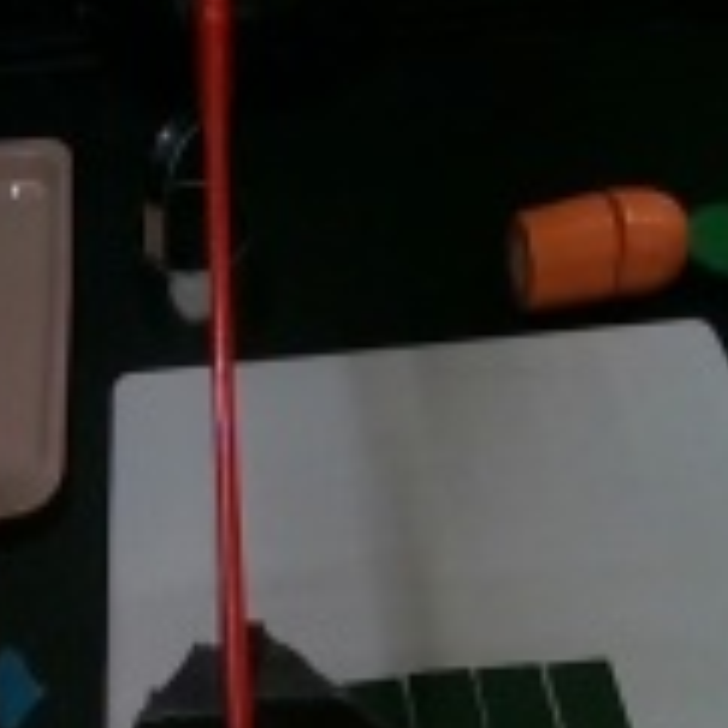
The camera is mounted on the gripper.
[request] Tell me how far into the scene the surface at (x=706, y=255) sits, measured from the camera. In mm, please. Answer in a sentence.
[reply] The surface at (x=706, y=255) sits 463 millimetres from the camera.
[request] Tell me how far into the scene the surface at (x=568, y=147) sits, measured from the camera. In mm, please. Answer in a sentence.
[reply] The surface at (x=568, y=147) sits 526 millimetres from the camera.
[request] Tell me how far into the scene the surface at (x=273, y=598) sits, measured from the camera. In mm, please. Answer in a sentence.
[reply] The surface at (x=273, y=598) sits 338 millimetres from the camera.
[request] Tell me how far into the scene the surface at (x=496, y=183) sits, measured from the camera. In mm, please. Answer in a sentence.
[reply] The surface at (x=496, y=183) sits 502 millimetres from the camera.
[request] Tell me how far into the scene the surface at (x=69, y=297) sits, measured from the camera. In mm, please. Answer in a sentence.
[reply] The surface at (x=69, y=297) sits 431 millimetres from the camera.
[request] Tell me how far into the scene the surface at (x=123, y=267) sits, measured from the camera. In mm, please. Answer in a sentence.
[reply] The surface at (x=123, y=267) sits 451 millimetres from the camera.
